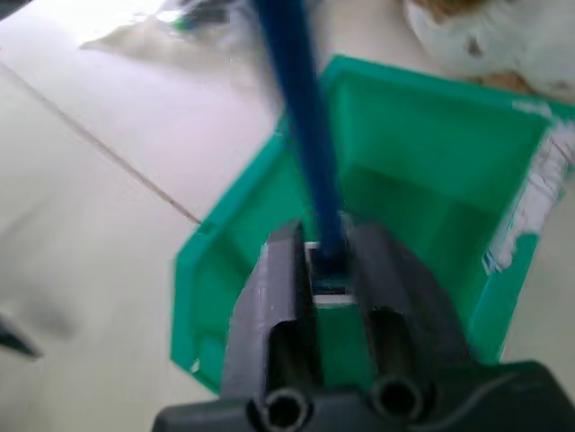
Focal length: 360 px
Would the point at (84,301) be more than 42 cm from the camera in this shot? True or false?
false

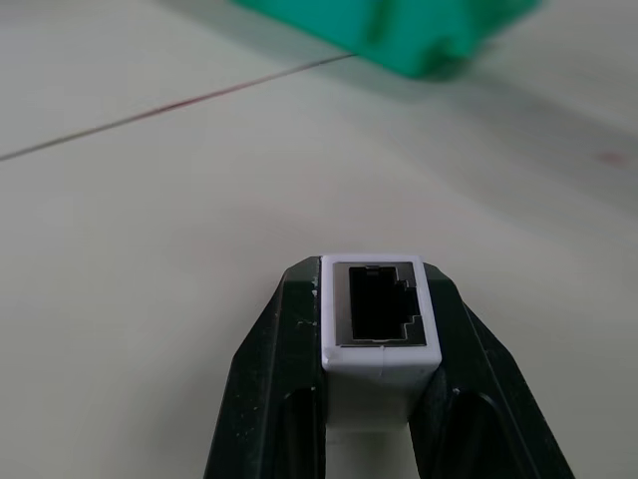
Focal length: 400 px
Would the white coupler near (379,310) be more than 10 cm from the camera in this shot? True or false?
false

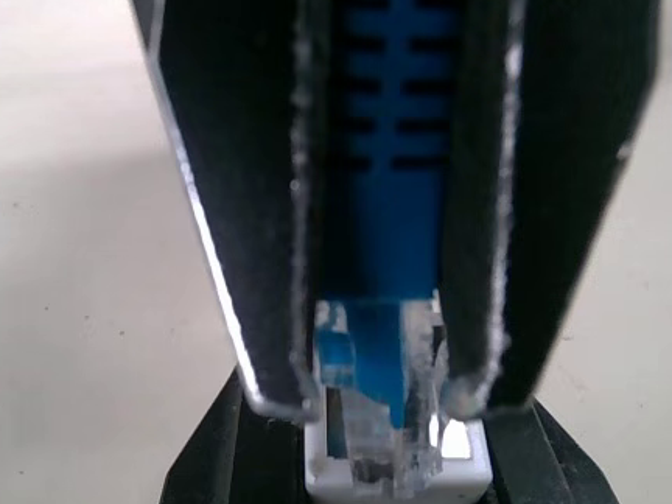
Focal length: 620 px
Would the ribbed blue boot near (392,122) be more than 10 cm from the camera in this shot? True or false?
false

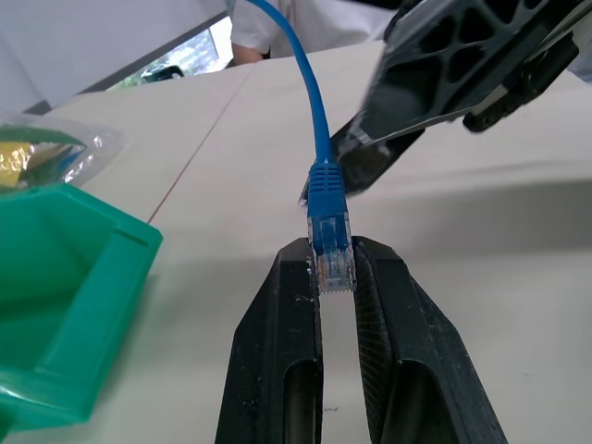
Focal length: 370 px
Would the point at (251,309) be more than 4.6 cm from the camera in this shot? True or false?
true

